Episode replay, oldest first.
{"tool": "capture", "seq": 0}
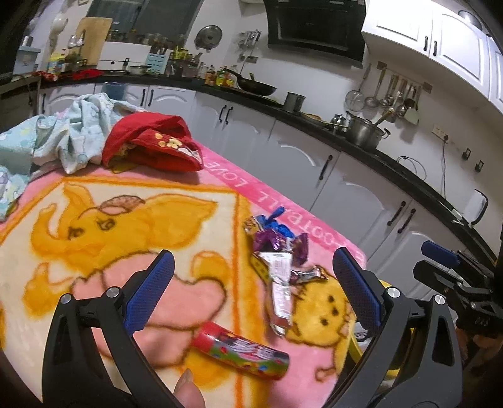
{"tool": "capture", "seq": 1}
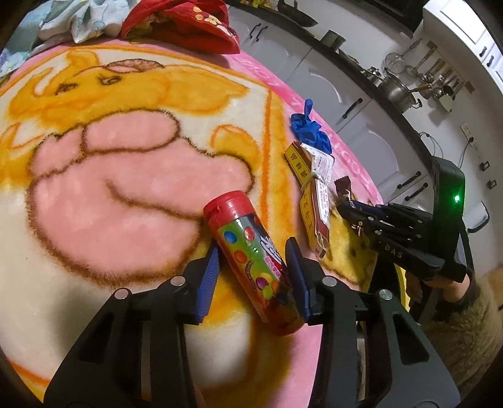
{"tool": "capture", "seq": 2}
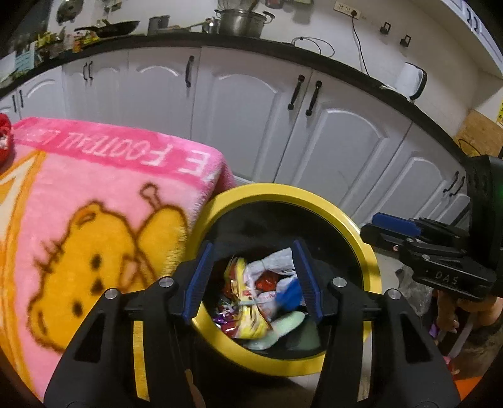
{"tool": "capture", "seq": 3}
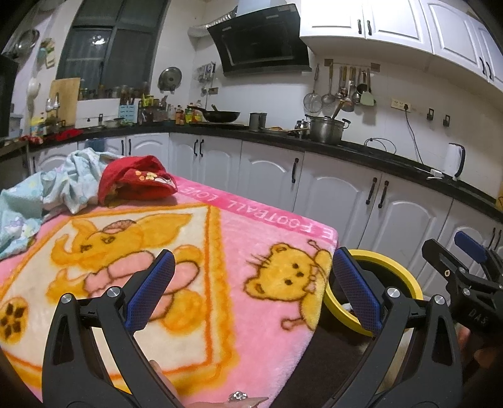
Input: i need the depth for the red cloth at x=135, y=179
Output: 0.419 metres.
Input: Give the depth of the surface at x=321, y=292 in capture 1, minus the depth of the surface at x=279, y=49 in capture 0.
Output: -1.300 metres.
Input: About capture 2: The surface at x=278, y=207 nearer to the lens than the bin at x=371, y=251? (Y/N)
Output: N.
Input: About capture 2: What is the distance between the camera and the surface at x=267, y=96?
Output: 0.581 metres.
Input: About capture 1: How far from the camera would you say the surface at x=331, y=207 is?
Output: 0.212 metres.
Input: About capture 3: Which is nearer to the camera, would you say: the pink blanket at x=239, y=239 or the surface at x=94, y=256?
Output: The surface at x=94, y=256.
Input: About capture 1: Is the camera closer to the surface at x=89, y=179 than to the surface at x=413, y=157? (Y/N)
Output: Y.
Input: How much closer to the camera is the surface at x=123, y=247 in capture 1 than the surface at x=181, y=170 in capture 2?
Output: 0.126 metres.
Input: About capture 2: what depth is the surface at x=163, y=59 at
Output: 0.556 metres.
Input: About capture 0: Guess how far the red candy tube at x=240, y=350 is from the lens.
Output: 0.133 metres.
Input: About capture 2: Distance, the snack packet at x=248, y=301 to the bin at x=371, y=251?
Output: 0.251 metres.
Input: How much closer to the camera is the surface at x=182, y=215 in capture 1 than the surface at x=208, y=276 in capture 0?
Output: 0.107 metres.
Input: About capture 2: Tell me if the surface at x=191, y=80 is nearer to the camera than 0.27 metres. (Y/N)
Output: N.
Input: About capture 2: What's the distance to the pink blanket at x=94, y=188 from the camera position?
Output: 0.164 metres.
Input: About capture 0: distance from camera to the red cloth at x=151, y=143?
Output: 0.328 metres.
